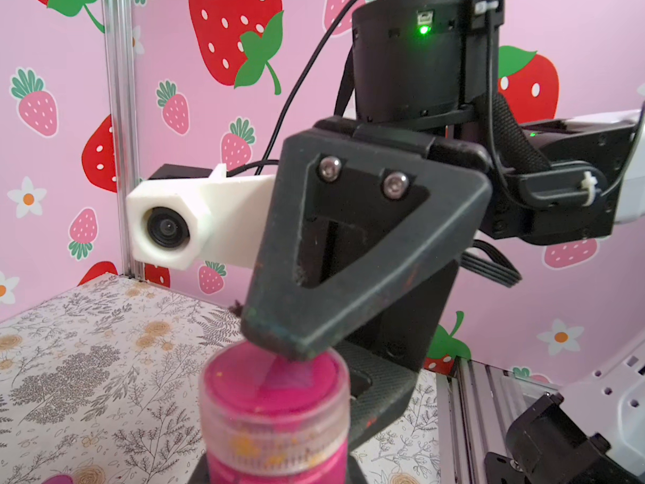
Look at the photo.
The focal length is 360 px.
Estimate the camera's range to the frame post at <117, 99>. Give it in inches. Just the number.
25.9
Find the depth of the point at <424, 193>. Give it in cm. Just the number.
9.2
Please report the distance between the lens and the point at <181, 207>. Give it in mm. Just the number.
130
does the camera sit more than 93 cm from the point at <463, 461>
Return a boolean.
false
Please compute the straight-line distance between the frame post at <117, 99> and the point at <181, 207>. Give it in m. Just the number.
0.671
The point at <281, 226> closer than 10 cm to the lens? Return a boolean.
true
